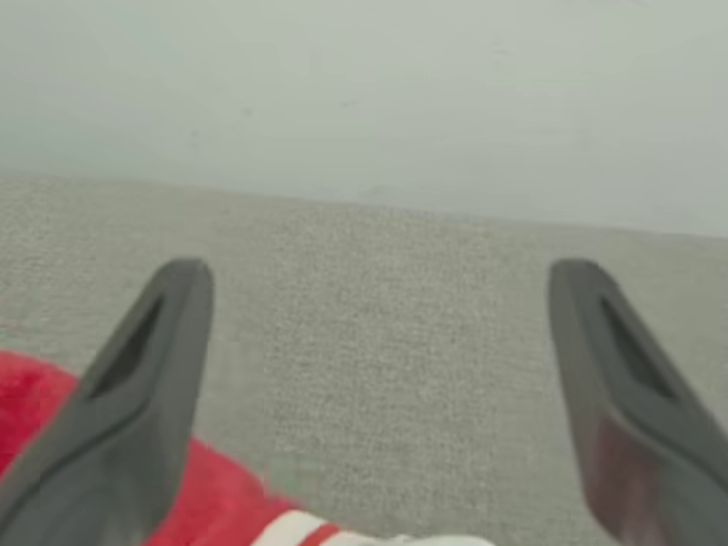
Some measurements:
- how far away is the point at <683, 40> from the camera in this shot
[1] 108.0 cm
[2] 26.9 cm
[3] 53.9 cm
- [3] 53.9 cm
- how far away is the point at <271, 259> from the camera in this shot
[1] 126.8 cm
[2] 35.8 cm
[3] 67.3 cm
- [2] 35.8 cm
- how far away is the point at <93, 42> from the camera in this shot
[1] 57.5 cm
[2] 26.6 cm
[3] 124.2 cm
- [1] 57.5 cm
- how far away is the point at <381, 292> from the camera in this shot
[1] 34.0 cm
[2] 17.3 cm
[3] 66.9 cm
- [1] 34.0 cm
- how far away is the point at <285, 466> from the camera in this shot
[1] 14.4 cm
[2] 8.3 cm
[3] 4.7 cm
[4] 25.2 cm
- [4] 25.2 cm
